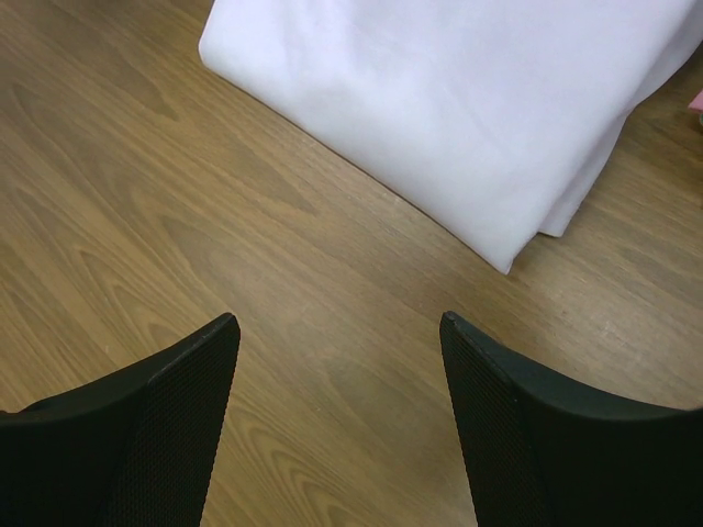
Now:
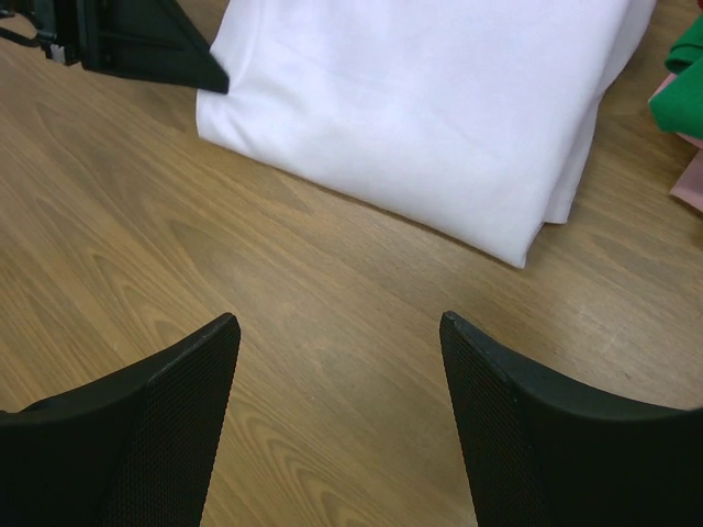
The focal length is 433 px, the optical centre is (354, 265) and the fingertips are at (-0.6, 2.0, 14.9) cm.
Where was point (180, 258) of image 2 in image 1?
[175, 258]
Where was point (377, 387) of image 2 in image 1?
[388, 400]
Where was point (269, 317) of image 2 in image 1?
[272, 324]
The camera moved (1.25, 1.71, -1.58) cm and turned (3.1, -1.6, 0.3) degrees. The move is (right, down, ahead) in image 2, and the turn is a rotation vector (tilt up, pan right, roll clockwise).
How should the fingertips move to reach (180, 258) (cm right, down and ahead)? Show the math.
Same point in image 1: (175, 258)
Lens distortion: small
Corrected for the turn = (175, 258) rotated by (-3.1, 1.6, -0.3) degrees = (189, 282)
Parallax in y = 282 - 258 = 24 px
Pixels from centre = 282 - 265 = 17 px
Depth = (focal length · move down - pixels from centre · move ahead) / parallax = (433 · 1.71 - 17 · (-1.58)) / 24 = (740.43 - (-26.86)) / 24 = 767.29 / 24 = 32.0 cm
Right of the camera = (x - centre x) · depth / focal length = (180 - 354) · 32.0 / 433 = -12.9 cm
Down from the camera = (y - centre y) · depth / focal length = (258 - 265) · 32.0 / 433 = -0.5 cm
From the fingertips = (right, down, depth) - fingertips = (-12.9, -0.5, 32.0) - (-0.6, 2.0, 14.9) = (-12.3, -2.5, 17.1) cm
If I closed now, would that point be between the fingertips? no
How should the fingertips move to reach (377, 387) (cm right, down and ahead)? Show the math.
Same point in image 1: (388, 400)
Lens distortion: small
Corrected for the turn = (388, 400) rotated by (-3.1, 1.6, -0.3) degrees = (402, 426)
Parallax in y = 426 - 387 = 39 px
Pixels from centre = 426 - 265 = 161 px
Depth = (focal length · move down - pixels from centre · move ahead) / parallax = (433 · 1.71 - 161 · (-1.58)) / 39 = (740.43 - (-254.38)) / 39 = 994.81 / 39 = 25.5 cm
Right of the camera = (x - centre x) · depth / focal length = (377 - 354) · 25.5 / 433 = 1.4 cm
Down from the camera = (y - centre y) · depth / focal length = (387 - 265) · 25.5 / 433 = 7.2 cm
From the fingertips = (right, down, depth) - fingertips = (1.4, 7.2, 25.5) - (-0.6, 2.0, 14.9) = (2.0, 5.2, 10.6) cm
If I closed now, would that point be between the fingertips? no
